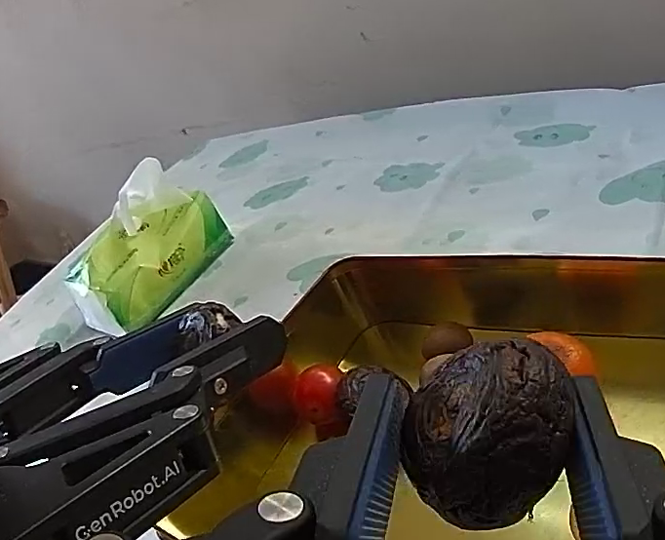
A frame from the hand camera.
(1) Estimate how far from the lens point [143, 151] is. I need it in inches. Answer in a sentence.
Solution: Point [143, 151] lies at roughly 51.7 inches from the camera.
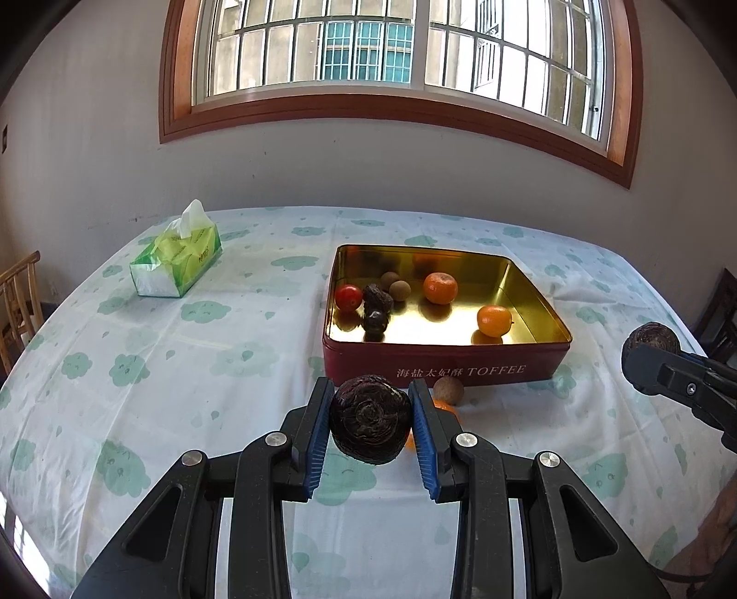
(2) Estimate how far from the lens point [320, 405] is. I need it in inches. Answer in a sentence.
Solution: Point [320, 405] lies at roughly 3.9 inches from the camera.
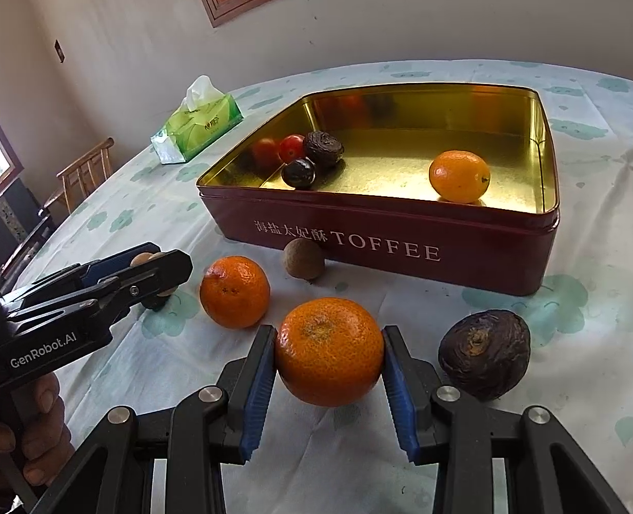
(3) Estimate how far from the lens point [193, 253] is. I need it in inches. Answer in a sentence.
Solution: Point [193, 253] lies at roughly 9.9 inches from the camera.
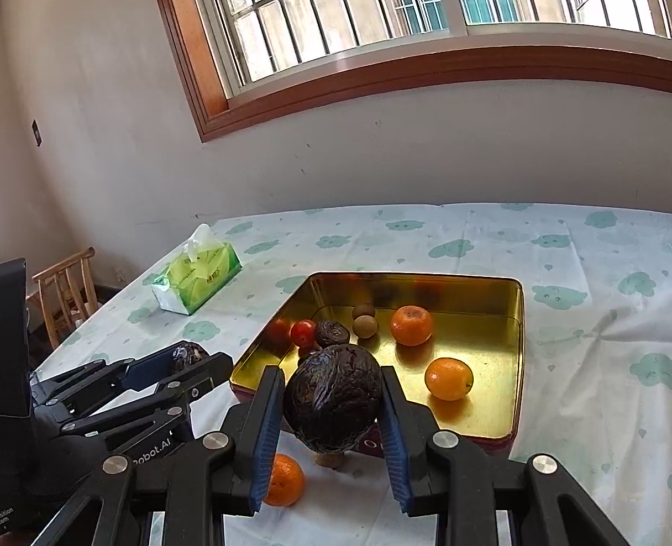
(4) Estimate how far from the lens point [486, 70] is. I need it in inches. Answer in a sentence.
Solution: Point [486, 70] lies at roughly 20.3 inches from the camera.
